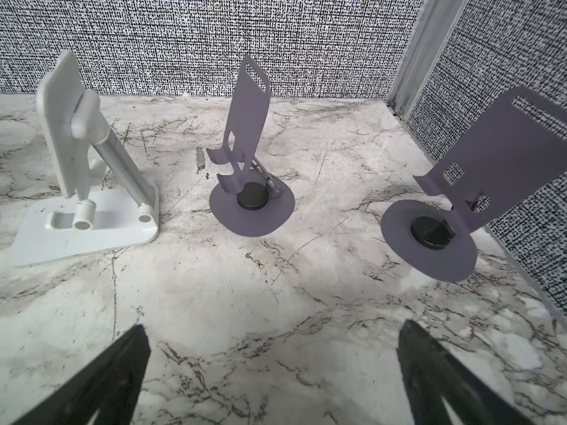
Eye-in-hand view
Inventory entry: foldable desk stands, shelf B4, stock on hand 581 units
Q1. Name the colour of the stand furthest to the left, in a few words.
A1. White

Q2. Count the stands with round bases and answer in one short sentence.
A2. There are two stands with round bases.

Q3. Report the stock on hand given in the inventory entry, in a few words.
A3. 581 units

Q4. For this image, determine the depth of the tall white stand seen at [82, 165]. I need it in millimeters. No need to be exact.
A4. 151 mm

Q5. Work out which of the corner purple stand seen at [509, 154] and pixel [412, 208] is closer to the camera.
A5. The corner purple stand seen at [509, 154]

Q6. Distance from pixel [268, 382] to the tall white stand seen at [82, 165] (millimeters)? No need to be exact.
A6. 181 mm

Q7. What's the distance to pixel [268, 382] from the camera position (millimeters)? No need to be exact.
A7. 153 mm

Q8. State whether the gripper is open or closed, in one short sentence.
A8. The gripper is open.

